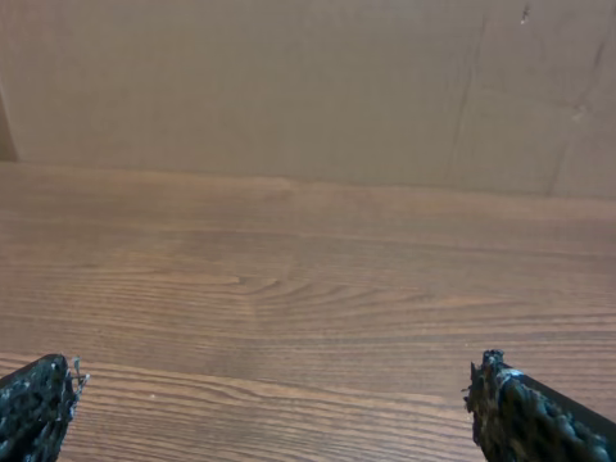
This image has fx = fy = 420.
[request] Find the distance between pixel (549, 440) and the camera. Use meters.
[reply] Approximately 0.075 m
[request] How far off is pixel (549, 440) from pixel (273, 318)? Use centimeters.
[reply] Approximately 29.7 cm
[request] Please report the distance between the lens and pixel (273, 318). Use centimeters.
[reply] Approximately 36.0 cm
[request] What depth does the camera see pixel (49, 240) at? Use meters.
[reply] Approximately 0.447 m
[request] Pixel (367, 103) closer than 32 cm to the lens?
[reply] No
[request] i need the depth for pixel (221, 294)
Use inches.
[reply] Approximately 15.1 in
